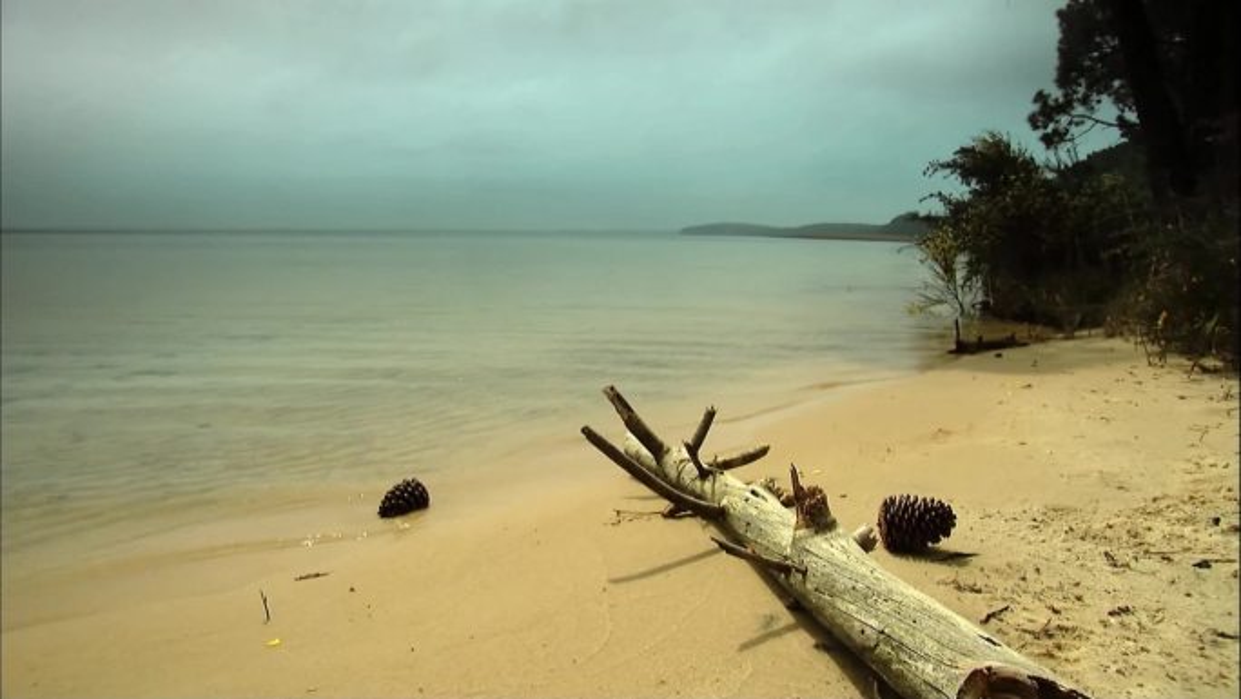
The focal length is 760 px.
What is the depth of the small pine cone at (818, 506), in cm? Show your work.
Edge pixels: (806, 487), (823, 532)
Actual size ≈ 22.8 cm
Size in the image = √((823 - 806)² + (532 - 487)²) = 48 px
Distance from the camera = focal length · actual size / size in the image = 760 · 22.8 / 48 = 361.0 cm
